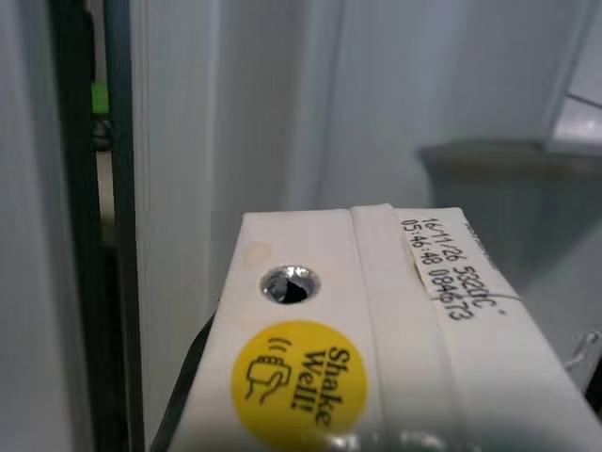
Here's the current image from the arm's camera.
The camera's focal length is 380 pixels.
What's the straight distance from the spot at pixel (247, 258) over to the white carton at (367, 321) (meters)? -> 0.025 meters
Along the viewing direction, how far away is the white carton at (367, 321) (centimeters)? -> 6.0 centimeters
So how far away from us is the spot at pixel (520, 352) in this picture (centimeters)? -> 6.0 centimeters
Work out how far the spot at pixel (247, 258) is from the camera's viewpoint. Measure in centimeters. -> 7.2 centimeters
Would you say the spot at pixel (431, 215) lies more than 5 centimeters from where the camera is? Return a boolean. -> true
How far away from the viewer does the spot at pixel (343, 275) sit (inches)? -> 2.6 inches
